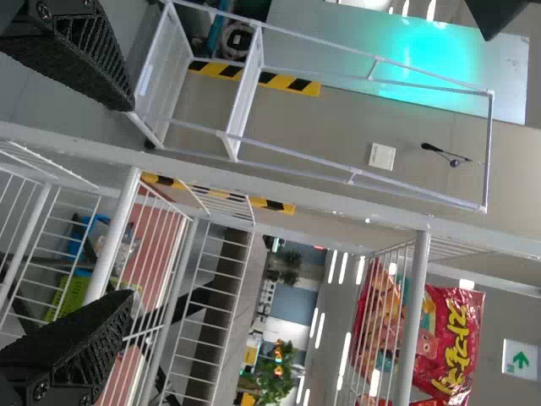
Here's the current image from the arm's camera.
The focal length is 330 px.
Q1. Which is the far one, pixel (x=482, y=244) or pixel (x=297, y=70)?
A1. pixel (x=297, y=70)

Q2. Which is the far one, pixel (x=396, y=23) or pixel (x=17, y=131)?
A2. pixel (x=396, y=23)

